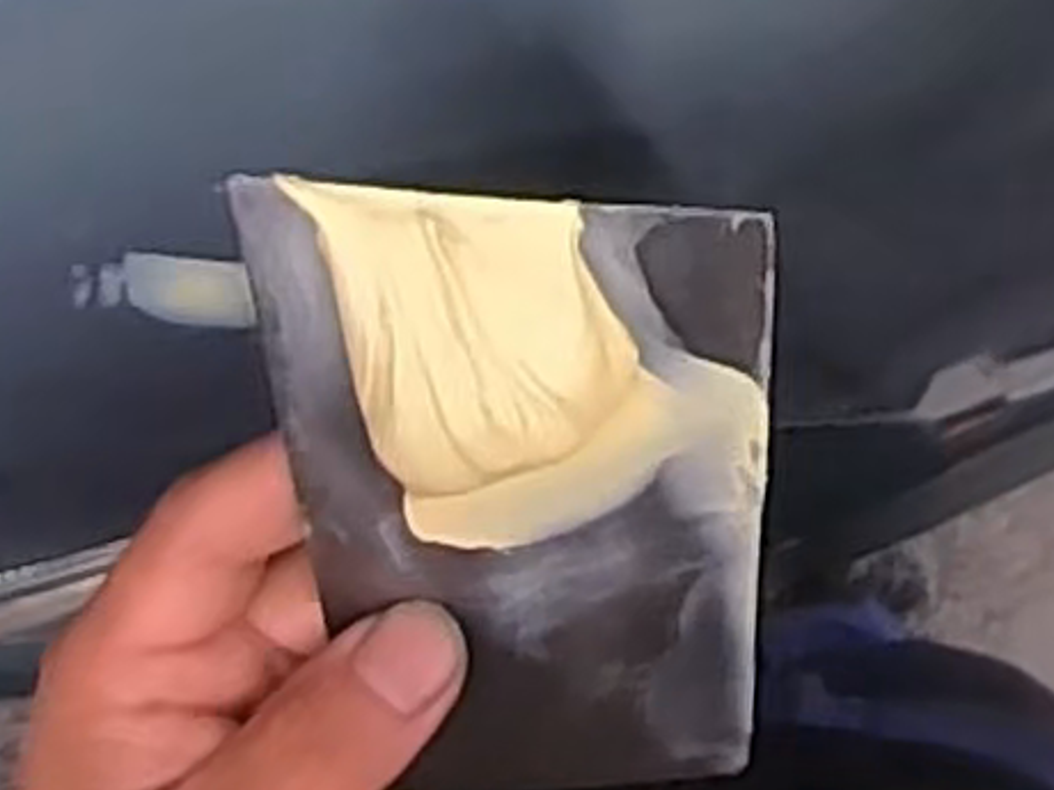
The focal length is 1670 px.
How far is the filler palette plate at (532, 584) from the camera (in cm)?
26.5
